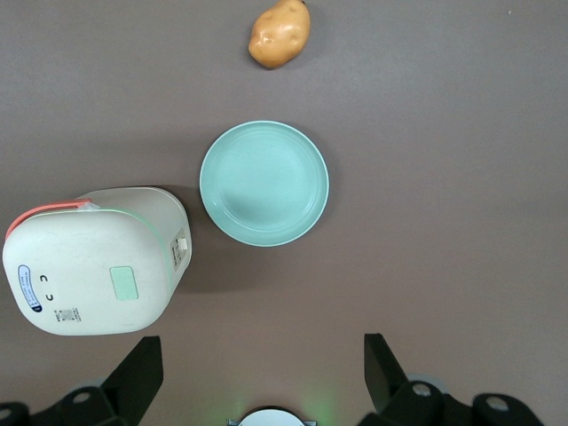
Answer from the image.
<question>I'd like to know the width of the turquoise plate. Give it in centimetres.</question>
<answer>~19.8 cm</answer>
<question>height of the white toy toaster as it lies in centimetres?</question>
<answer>~18.5 cm</answer>
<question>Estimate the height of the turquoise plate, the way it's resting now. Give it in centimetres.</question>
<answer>~1.8 cm</answer>
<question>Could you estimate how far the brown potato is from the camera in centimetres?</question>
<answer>~43.3 cm</answer>
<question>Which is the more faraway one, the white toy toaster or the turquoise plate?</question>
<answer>the turquoise plate</answer>
